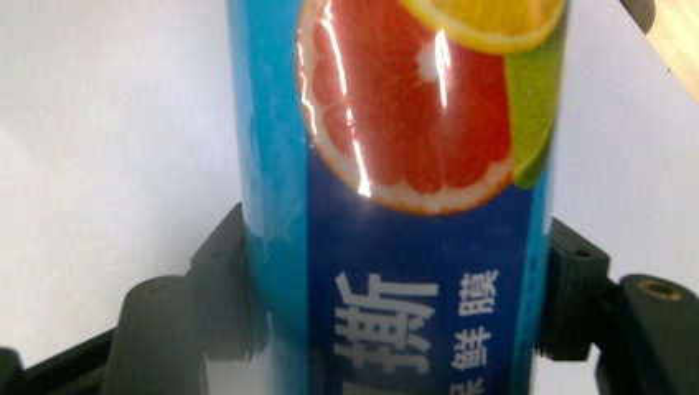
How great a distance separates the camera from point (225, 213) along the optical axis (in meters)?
0.199

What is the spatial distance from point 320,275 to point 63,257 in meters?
0.202

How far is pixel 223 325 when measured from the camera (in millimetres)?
74

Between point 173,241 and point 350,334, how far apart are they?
6.53 inches

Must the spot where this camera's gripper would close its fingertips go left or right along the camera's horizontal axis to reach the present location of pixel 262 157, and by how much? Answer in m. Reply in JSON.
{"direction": "left", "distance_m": 0.023}

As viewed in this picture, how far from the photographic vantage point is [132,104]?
7.75 inches

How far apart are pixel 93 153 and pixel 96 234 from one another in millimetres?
44

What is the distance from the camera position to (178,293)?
0.218ft

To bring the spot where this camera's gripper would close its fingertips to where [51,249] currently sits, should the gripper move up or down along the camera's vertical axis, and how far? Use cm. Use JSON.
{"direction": "down", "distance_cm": 2.0}

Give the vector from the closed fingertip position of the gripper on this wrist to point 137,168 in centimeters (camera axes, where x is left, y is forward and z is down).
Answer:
(12.5, 8.4, -2.5)

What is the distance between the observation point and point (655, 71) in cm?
21.4

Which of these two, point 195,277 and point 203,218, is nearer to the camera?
point 195,277

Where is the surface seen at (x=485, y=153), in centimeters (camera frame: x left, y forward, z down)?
(-2.2, 5.7, -0.7)

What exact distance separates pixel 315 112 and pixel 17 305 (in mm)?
231

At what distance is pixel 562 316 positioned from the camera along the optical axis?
0.240ft

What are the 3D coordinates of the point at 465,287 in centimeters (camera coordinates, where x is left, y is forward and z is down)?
(-2.0, 6.1, 1.5)

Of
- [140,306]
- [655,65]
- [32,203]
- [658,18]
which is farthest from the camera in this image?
[658,18]

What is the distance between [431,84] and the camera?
55 millimetres

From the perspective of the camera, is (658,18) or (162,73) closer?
(162,73)

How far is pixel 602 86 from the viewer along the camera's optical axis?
8.34 inches

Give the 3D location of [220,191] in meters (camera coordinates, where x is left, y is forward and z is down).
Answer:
(0.071, 0.199, -0.004)

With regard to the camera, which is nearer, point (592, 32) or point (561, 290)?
point (561, 290)

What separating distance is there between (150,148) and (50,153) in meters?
0.054

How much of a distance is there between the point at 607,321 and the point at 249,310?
7.1cm

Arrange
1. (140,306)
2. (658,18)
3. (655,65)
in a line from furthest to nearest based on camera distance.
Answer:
(658,18) → (655,65) → (140,306)

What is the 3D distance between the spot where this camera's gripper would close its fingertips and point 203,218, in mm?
124

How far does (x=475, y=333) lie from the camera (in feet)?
0.208
